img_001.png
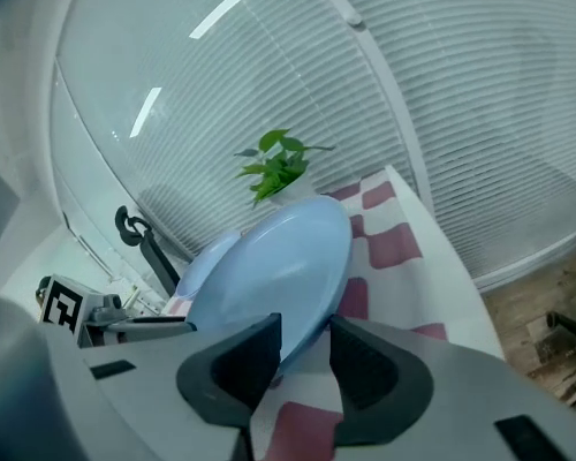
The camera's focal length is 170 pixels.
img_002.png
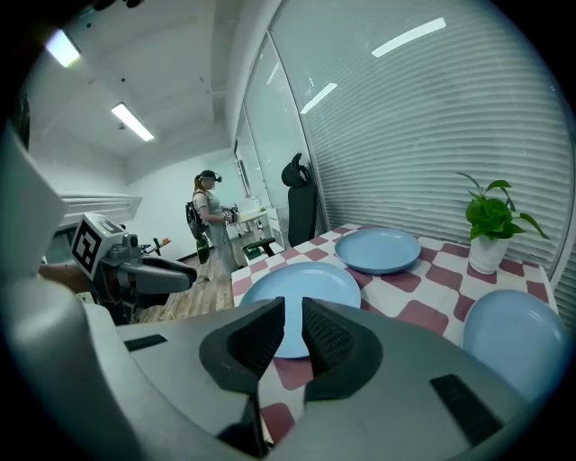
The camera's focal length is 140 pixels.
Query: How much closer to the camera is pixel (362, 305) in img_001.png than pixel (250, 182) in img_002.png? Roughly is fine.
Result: 2333 mm
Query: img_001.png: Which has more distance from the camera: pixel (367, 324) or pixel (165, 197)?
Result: pixel (165, 197)
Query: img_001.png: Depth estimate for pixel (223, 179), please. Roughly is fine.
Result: 566 mm
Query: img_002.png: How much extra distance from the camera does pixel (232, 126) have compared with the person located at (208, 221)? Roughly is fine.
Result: 895 mm
